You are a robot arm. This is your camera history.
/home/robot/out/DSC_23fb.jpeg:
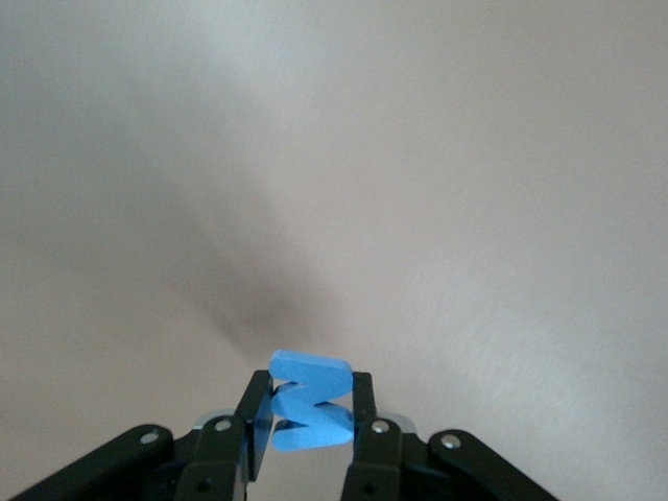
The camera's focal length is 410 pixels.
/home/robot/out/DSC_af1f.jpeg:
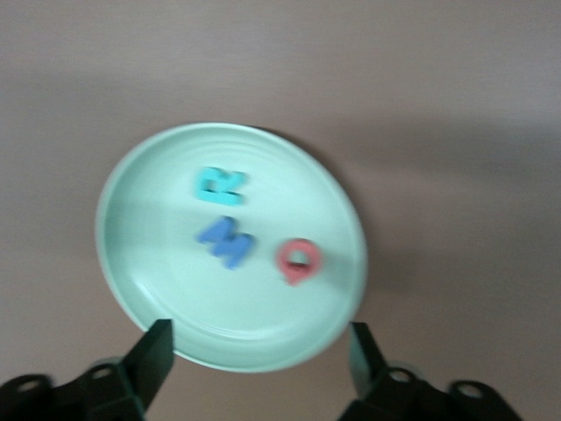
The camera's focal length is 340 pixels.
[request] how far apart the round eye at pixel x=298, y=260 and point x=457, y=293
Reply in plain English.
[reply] Estimated: 124mm.
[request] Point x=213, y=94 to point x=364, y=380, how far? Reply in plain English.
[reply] ~202mm
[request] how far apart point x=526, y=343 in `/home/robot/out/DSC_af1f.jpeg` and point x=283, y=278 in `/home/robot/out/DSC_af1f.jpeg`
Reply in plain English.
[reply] Estimated: 196mm.
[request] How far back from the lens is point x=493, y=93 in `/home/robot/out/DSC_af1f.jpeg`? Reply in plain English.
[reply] That's 214mm.
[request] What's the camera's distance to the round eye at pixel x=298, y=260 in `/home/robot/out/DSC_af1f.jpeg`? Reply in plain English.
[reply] 263mm.
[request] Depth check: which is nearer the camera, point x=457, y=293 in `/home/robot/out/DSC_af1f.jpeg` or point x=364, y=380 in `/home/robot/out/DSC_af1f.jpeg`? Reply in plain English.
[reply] Point x=364, y=380 in `/home/robot/out/DSC_af1f.jpeg`, I think.
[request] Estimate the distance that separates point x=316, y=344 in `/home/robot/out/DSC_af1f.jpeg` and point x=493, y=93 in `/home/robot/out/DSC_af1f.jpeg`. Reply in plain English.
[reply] Looks like 213mm.
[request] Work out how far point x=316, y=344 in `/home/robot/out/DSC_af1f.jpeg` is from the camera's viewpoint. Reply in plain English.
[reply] Looks like 262mm.
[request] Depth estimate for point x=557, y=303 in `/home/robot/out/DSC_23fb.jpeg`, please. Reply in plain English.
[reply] Estimated at 218mm.
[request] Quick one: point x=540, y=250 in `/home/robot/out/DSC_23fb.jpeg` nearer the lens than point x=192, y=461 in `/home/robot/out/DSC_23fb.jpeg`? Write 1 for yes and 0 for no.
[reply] 0
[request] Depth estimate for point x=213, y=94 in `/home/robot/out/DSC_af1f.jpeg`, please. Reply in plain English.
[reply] 239mm, roughly.
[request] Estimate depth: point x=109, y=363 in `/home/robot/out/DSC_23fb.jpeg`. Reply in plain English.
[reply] It's about 212mm away.
